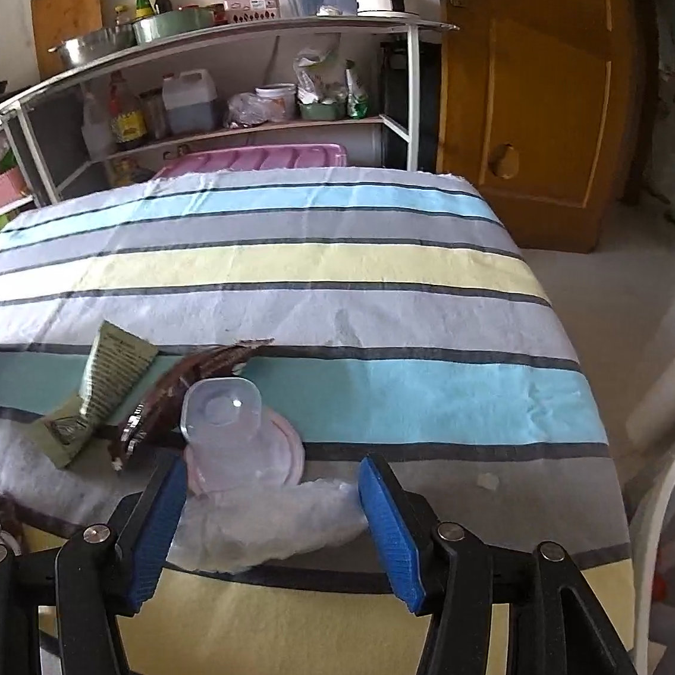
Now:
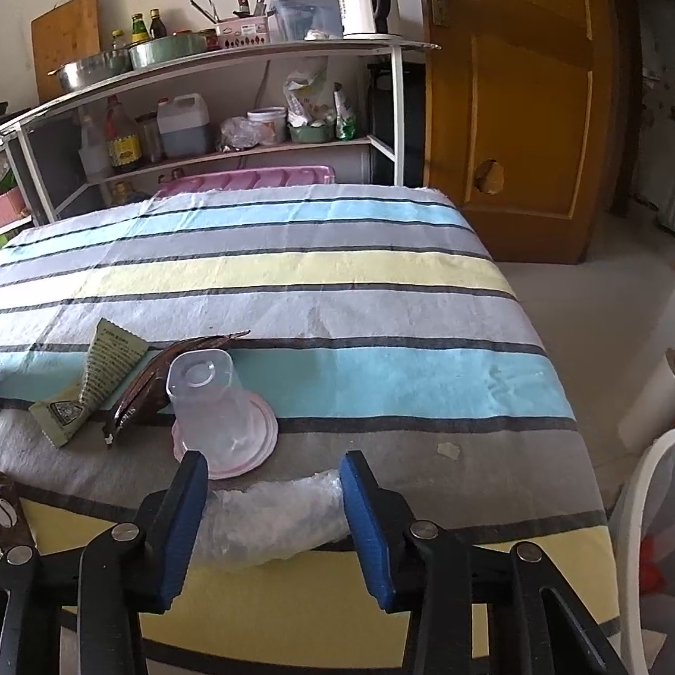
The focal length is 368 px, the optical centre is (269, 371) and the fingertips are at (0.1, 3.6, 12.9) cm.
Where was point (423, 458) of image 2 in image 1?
[463, 490]
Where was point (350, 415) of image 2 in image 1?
[385, 440]
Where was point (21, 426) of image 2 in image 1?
[19, 441]
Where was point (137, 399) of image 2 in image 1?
[147, 421]
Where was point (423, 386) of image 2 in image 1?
[462, 407]
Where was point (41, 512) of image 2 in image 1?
[43, 540]
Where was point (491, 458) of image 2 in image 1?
[530, 489]
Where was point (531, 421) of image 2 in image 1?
[569, 447]
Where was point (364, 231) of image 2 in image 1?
[390, 221]
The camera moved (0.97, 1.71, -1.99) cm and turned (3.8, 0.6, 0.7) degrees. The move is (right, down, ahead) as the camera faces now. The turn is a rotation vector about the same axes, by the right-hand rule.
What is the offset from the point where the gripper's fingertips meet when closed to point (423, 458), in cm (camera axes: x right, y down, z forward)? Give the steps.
In image 1: (463, 490)
Lens distortion: too large to triangulate
Estimated depth: about 13.9 cm
Right of the camera: about 6.4 cm
Down from the camera: about 3.6 cm
Offset = (right, down, depth) - fingertips = (6.4, 3.6, 13.9) - (0.1, 3.6, 12.9) = (6.3, 0.0, 1.0) cm
Between the fingers? no
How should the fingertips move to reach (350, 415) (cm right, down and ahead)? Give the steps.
In image 1: (385, 440)
Lens distortion: small
With the camera's turn undone = (385, 440) rotated by (-3.8, -0.6, -0.7) degrees = (383, 464)
Parallax in y = 464 - 415 = 49 px
Pixels from centre = 464 - 371 = 93 px
Depth = (focal length * move down - pixels from centre * move ahead) / parallax = (368 * 1.71 - 93 * (-1.99)) / 49 = (629.28 - (-185.07)) / 49 = 814.35 / 49 = 16.6 cm
Right of the camera = (x - centre x) * depth / focal length = (350 - 269) * 16.6 / 368 = 3.7 cm
Down from the camera = (y - centre y) * depth / focal length = (415 - 371) * 16.6 / 368 = 2.0 cm
Offset = (right, down, depth) - fingertips = (3.7, 2.0, 16.6) - (0.1, 3.6, 12.9) = (3.6, -1.6, 3.7) cm
Between the fingers? no
